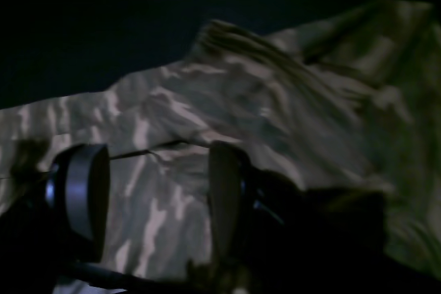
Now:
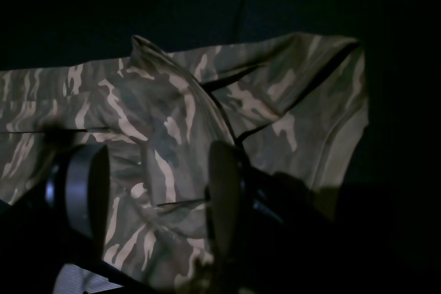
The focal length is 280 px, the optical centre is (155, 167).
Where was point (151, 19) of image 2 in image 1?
[117, 34]
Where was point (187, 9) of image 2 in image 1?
[150, 24]
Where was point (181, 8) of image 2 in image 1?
[144, 23]
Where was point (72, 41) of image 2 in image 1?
[43, 57]
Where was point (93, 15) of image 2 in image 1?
[62, 32]
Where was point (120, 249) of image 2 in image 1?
hidden
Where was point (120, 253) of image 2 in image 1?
hidden
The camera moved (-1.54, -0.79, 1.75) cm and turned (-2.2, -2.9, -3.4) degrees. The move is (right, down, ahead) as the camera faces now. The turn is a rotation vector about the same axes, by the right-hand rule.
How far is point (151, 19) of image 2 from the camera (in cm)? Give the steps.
Same point in image 1: (117, 34)
Lens distortion: small
With the camera's turn undone = (117, 34) rotated by (2.2, 2.9, 3.4) degrees = (139, 20)
Parallax in x = 139 - 151 = -12 px
Pixels from centre = 139 - 155 = -16 px
Depth = (focal length * move right - pixels from centre * move ahead) / parallax = (280 * (-1.54) - (-16) * 1.75) / (-12) = (-431.2 - (-28)) / (-12) = -403.2 / (-12) = 33.6 cm
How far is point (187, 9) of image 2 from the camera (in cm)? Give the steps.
Same point in image 1: (150, 24)
Lens distortion: small
With the camera's turn undone = (150, 24) rotated by (2.2, 2.9, 3.4) degrees = (173, 10)
Parallax in x = 173 - 187 = -14 px
Pixels from centre = 173 - 155 = 18 px
Depth = (focal length * move right - pixels from centre * move ahead) / parallax = (280 * (-1.54) - 18 * 1.75) / (-14) = (-431.2 - 31.5) / (-14) = -462.7 / (-14) = 33.0 cm
